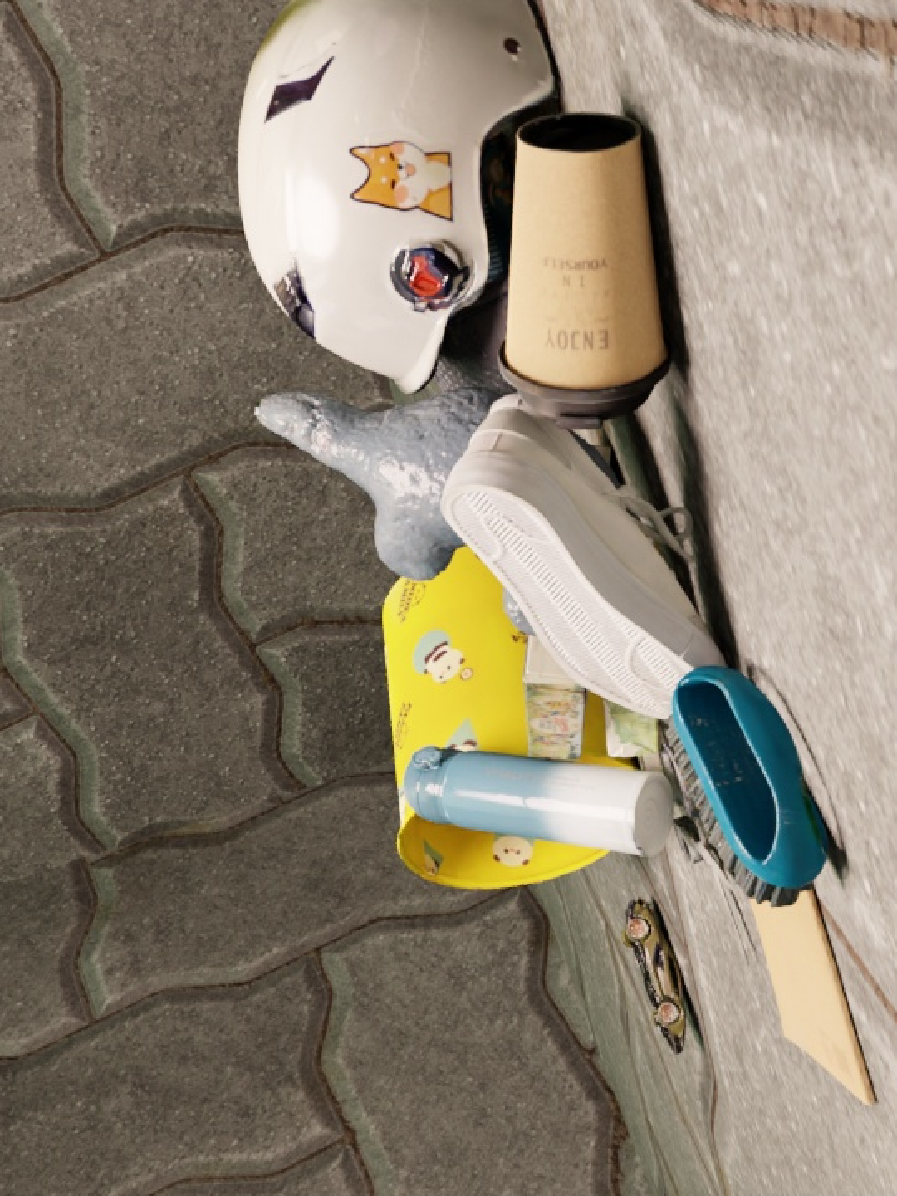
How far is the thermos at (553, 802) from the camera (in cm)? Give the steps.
Edges: (403, 776), (672, 819)
True span across the view ~ 21.1 cm
Apparent span = sqrt((672 - 403)**2 + (819 - 776)**2) = 272 px
Focal length ~ 1520 px
Distance from the camera = focal length * true span / apparent span = 1520 * 21.1 / 272 = 117.9 cm
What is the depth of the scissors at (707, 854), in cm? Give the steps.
Edges: (659, 737), (747, 946)
True span across the view ~ 16.9 cm
Apparent span = sqrt((747 - 659)**2 + (946 - 737)**2) = 227 px
Distance from the camera = focal length * true span / apparent span = 1520 * 16.9 / 227 = 113.2 cm
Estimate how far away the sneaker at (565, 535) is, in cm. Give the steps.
Edges: (474, 430), (674, 692)
True span across the view ~ 18.9 cm
Apparent span = sqrt((674 - 474)**2 + (692 - 430)**2) = 330 px
Distance from the camera = focal length * true span / apparent span = 1520 * 18.9 / 330 = 87.1 cm
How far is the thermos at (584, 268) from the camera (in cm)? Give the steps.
Edges: (554, 114), (592, 424)
True span across the view ~ 15.9 cm
Apparent span = sqrt((592 - 554)**2 + (424 - 114)**2) = 312 px
Distance from the camera = focal length * true span / apparent span = 1520 * 15.9 / 312 = 77.5 cm
